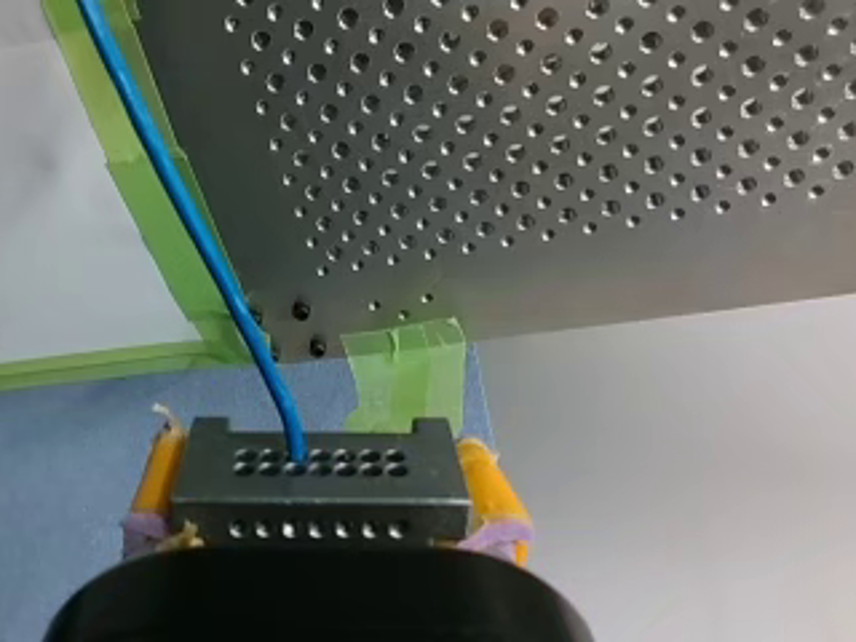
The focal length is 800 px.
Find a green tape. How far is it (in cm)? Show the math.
Position in the image: (407, 359)
Endpoints: (354, 375), (464, 375)
Size in the image = 464 − 354 = 110 px
Real size ≈ 6.9 cm
Depth = focal length × real size / size in the image = 800 × 6.9 / 110 = 50.2 cm
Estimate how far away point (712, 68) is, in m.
0.343
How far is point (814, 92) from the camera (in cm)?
34.5
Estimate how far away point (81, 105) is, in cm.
39.5
